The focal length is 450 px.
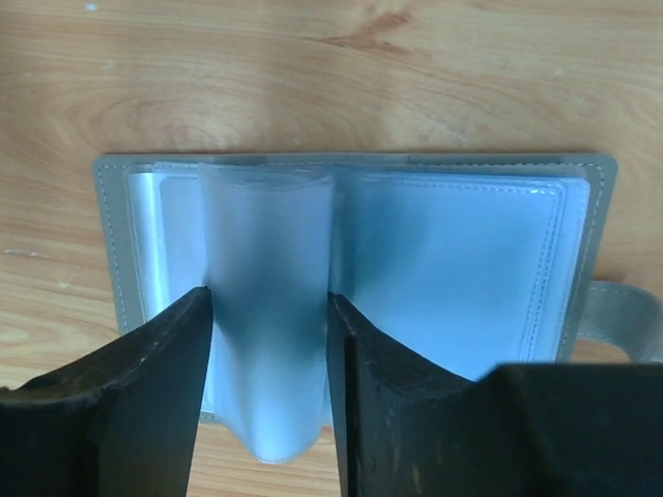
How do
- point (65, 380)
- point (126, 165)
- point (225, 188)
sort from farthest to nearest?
point (126, 165) > point (225, 188) > point (65, 380)

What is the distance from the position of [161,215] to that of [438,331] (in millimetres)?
98

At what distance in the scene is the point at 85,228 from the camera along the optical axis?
0.148 m

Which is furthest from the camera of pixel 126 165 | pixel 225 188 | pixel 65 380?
pixel 126 165

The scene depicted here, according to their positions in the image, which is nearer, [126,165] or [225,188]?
[225,188]

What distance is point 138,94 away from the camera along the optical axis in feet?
0.433

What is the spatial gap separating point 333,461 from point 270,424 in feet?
0.179

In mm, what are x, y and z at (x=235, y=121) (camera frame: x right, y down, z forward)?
(-30, -39, 135)

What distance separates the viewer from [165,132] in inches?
5.37

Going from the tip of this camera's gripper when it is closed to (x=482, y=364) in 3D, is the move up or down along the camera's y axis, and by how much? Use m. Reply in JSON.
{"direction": "down", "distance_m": 0.021}

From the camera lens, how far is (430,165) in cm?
13.8

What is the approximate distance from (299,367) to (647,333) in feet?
0.364

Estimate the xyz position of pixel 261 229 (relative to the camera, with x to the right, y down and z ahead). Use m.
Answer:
(-0.019, -0.005, 0.120)

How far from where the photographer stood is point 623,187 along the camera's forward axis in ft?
0.467

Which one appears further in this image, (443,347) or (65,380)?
(443,347)

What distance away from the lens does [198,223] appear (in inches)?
5.47

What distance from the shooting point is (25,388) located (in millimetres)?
68

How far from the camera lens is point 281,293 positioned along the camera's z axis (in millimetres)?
128

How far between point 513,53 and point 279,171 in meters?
0.073

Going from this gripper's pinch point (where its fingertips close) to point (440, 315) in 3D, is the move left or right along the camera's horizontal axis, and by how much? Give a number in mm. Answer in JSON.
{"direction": "right", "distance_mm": 56}

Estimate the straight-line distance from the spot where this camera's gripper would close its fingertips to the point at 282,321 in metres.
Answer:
0.019

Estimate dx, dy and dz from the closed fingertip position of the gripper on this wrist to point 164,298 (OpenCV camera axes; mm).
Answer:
(-37, 1, 4)

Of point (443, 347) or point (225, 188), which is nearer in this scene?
point (225, 188)

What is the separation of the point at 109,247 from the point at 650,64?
0.568ft

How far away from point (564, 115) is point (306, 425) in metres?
0.125

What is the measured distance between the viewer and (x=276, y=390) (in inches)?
5.49

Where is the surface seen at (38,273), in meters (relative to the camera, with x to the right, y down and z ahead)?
(-0.110, 0.010, 0.155)
